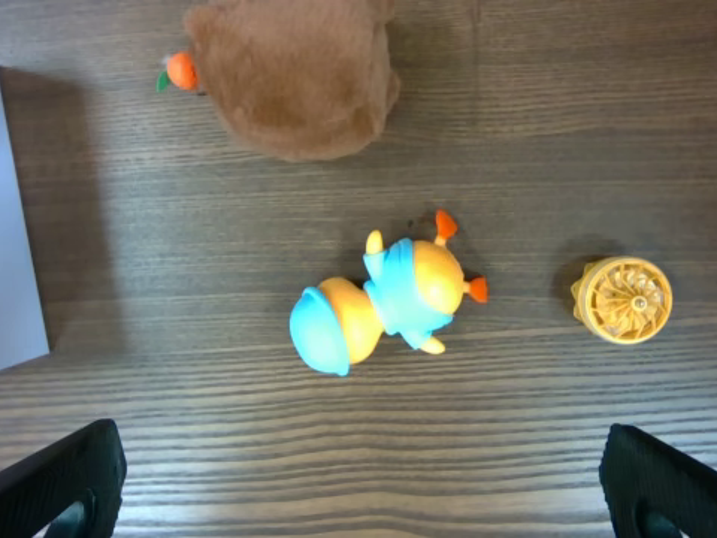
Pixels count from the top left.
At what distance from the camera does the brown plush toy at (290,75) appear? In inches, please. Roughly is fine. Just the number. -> 9
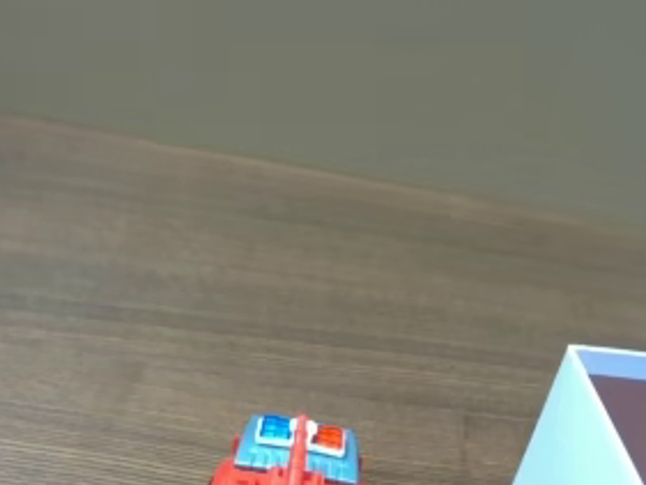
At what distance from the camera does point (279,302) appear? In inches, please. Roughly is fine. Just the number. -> 17
